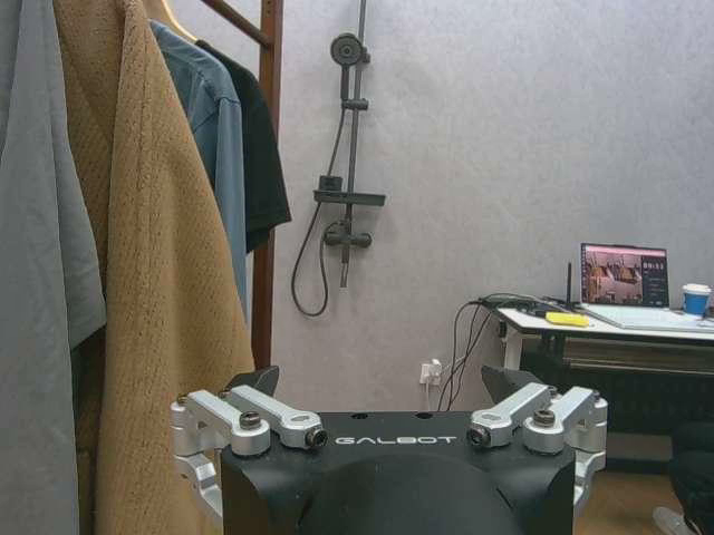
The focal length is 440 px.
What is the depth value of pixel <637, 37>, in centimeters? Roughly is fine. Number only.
175
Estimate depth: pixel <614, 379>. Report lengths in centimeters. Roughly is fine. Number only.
165
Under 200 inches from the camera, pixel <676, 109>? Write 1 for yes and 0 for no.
1
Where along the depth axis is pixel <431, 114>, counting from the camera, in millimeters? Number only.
1790
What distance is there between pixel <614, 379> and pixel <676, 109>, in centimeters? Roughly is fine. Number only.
113
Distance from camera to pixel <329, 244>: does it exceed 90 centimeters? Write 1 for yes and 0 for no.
1
